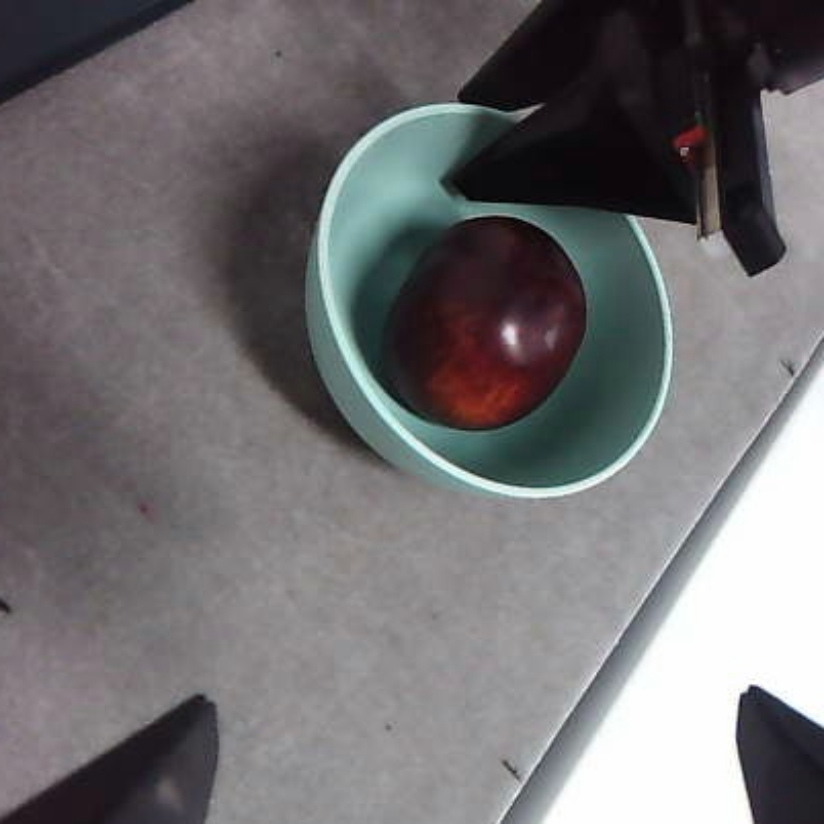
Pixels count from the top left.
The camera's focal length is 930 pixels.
Tell me how the hand must move, in its own frame, to be at the pale green bowl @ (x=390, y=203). In centimeters, please. No need to be exact.
left: 3 centimetres / up: 5 centimetres / forward: 21 centimetres
Does the dark maroon plum lie closer than 33 centimetres to the tips of the claw? (yes/no)
yes
